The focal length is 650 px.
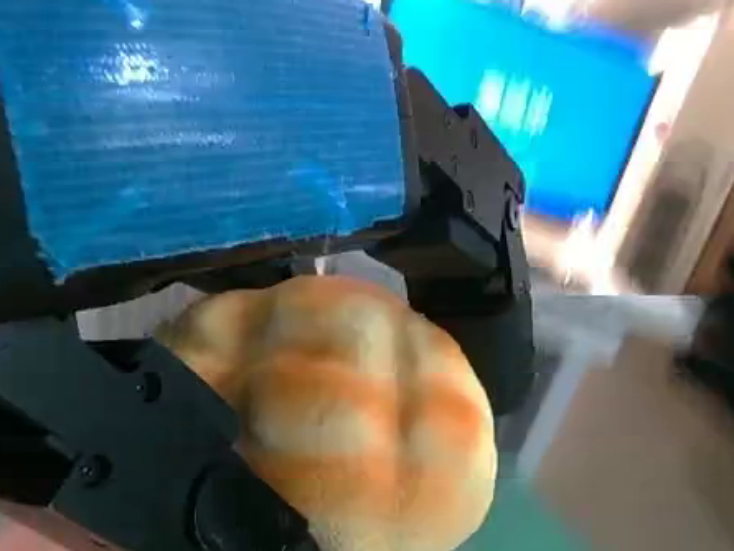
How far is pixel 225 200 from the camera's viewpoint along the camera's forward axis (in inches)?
2.66

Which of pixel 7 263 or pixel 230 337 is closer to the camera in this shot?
pixel 7 263

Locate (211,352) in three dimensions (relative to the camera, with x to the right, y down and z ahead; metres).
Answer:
(-0.030, 0.015, 0.125)

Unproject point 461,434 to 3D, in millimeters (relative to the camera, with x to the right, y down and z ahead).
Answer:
(18, 30, 120)

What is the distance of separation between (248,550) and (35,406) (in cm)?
3.6

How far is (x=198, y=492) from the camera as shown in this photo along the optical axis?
0.082 metres

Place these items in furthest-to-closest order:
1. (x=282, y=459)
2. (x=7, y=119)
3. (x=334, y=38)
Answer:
(x=282, y=459) > (x=334, y=38) > (x=7, y=119)

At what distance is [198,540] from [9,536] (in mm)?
165

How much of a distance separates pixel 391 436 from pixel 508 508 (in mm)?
399

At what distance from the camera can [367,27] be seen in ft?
0.266

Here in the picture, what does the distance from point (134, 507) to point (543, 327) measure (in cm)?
111.0

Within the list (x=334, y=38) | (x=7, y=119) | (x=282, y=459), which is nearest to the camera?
(x=7, y=119)

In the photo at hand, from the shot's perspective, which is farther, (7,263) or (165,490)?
(165,490)

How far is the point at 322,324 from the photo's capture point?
12.5 centimetres

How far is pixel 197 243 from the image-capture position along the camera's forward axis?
6.6 cm

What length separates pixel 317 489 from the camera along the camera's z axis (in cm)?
10.7

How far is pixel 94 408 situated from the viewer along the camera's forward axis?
73mm

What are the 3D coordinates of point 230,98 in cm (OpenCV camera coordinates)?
(-1.4, -1.8, 6.7)

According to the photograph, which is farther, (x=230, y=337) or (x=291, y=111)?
(x=230, y=337)

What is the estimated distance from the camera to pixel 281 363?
0.392 ft

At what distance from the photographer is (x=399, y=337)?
0.425 ft
